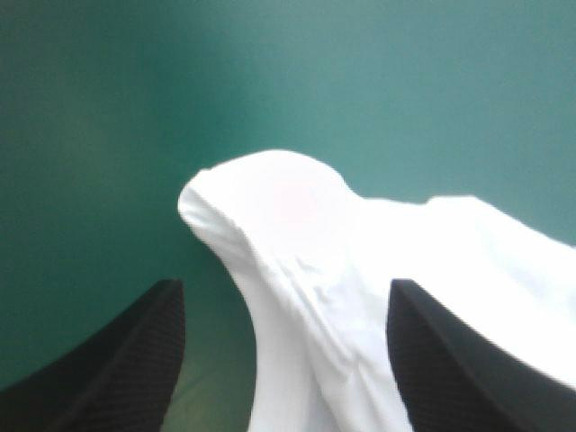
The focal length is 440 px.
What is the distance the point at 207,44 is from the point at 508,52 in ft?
0.496

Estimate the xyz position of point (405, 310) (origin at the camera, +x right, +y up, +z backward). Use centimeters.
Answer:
(2.8, -2.7, -10.3)

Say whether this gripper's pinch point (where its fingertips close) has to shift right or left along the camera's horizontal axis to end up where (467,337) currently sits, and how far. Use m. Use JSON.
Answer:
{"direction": "right", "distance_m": 0.034}

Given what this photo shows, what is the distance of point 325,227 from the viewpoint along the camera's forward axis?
0.696 ft

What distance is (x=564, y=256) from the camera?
195 millimetres

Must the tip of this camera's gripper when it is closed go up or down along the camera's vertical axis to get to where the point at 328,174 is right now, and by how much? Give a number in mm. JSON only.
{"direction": "up", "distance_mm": 41}

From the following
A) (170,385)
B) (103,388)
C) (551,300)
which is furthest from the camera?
(551,300)

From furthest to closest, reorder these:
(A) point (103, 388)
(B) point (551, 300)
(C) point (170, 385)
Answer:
1. (B) point (551, 300)
2. (C) point (170, 385)
3. (A) point (103, 388)

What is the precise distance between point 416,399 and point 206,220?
0.454 feet

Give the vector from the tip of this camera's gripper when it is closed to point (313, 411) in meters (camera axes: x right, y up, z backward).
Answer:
(0.011, -0.065, -0.078)

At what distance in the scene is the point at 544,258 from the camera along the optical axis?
0.196 meters

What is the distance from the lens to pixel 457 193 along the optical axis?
21.3 centimetres

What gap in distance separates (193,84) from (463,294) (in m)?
0.170

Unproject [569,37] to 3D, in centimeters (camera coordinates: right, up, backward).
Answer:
(13.4, 7.4, -21.2)

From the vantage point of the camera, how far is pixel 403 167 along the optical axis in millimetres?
218

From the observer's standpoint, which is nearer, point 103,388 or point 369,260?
point 103,388

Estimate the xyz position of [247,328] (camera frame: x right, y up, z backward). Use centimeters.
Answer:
(-1.8, -6.7, -22.3)

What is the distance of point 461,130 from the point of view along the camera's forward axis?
8.48 inches

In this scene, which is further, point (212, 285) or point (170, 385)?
point (212, 285)

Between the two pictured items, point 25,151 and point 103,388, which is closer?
point 103,388

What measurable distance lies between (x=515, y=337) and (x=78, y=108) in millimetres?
245

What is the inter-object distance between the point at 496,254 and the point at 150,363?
0.162 metres

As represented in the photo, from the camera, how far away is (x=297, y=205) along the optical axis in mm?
216

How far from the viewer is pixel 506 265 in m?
0.199

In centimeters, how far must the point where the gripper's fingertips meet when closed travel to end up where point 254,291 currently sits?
9.2

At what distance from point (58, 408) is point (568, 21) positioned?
25.0cm

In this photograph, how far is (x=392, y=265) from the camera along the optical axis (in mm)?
205
